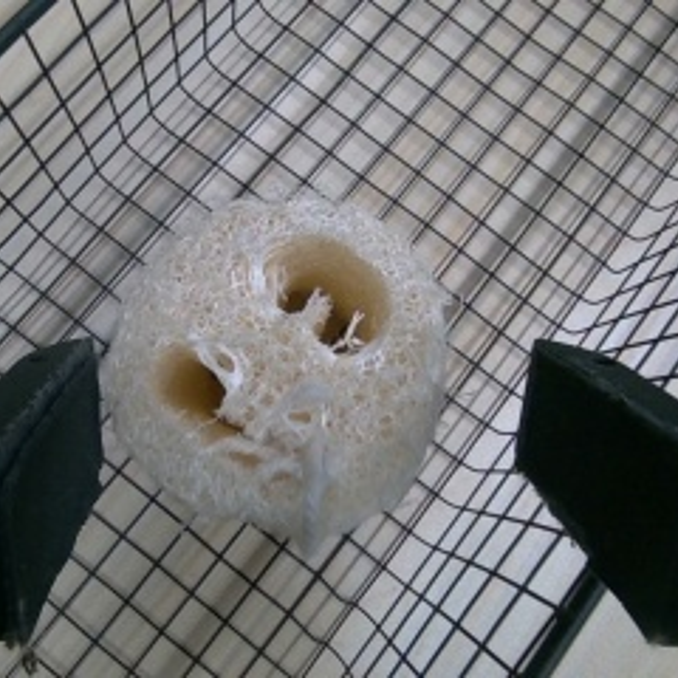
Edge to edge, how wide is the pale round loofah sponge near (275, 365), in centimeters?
5.6 cm wide.

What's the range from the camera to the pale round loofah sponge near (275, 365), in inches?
Approximately 4.1 in.

